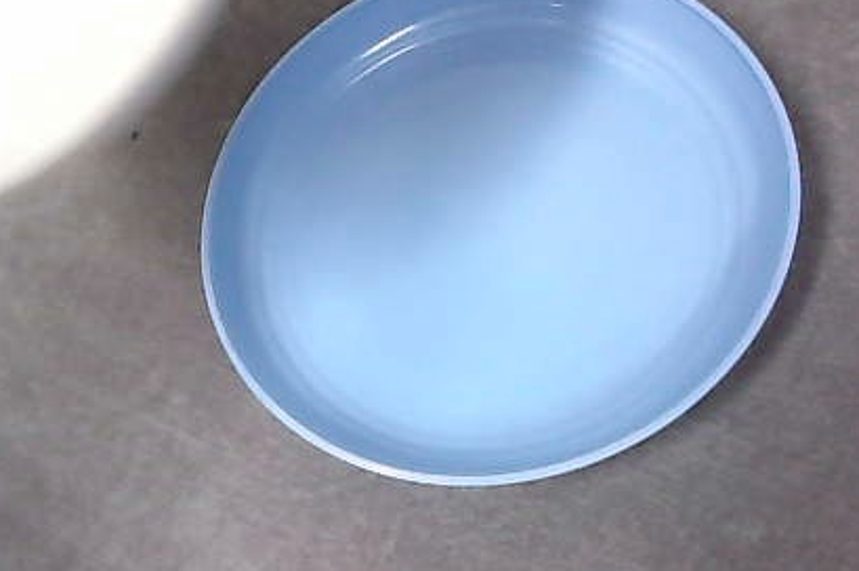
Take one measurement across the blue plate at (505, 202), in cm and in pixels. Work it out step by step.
True span ≈ 20.0 cm
Edges: (204, 219), (797, 219)
Apparent span = 797 − 204 = 593 px
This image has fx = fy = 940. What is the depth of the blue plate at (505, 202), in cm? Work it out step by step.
Distance = focal length × true span / apparent span = 940 × 20.0 / 593 = 31.7 cm
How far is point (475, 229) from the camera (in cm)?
34.6
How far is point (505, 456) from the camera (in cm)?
30.7
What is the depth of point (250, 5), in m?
0.41
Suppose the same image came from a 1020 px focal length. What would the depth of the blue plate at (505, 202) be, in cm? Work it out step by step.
Distance = focal length × true span / apparent span = 1020 × 20.0 / 593 = 34.4 cm
